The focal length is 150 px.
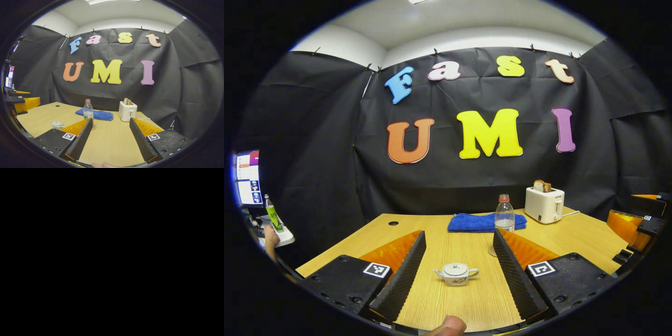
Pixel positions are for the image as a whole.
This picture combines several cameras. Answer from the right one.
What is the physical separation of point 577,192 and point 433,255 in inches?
33.17

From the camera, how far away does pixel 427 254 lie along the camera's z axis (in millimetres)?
397

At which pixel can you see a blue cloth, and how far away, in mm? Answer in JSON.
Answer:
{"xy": [472, 222], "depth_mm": 594}

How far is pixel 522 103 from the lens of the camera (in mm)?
688

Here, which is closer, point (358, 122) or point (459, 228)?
point (459, 228)

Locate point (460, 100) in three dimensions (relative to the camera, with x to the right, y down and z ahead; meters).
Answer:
(0.063, -0.434, 0.771)

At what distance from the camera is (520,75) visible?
0.683 m

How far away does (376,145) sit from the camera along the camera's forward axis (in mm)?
833

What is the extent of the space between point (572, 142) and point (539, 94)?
382 millimetres

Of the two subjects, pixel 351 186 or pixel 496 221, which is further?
pixel 351 186

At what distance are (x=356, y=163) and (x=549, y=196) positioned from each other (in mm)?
1060

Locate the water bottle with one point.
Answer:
[504, 216]

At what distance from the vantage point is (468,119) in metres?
0.753

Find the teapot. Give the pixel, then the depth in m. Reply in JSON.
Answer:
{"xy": [456, 273], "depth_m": 0.226}

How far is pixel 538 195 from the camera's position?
54.6 centimetres

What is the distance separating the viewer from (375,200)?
836 mm

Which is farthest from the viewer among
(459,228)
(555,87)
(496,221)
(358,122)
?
(358,122)

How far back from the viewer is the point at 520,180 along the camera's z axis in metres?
0.695

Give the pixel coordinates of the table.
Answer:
[584, 230]

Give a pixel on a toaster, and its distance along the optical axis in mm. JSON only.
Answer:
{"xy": [545, 204], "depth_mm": 492}

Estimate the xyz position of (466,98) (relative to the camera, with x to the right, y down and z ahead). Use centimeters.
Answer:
(10.0, -44.8, 76.1)

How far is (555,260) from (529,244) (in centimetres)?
4.3
